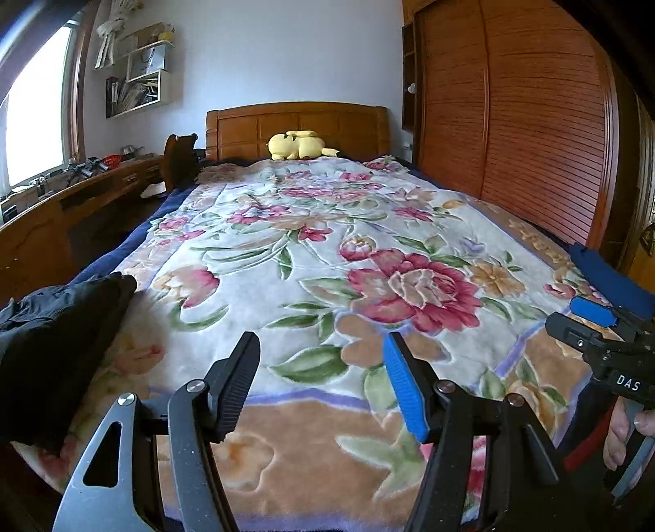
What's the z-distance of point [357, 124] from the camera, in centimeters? 168.0 cm
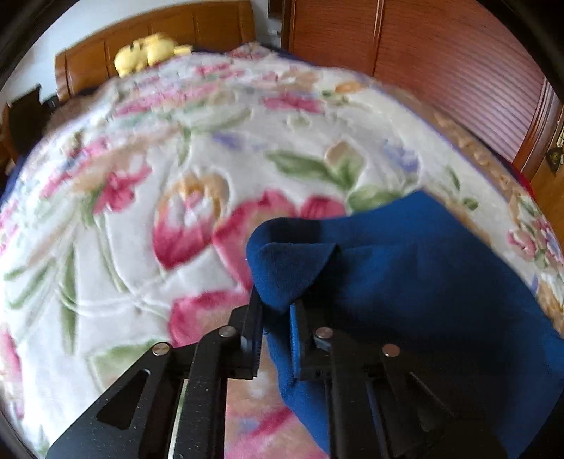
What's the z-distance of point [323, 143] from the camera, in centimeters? 30.0 cm
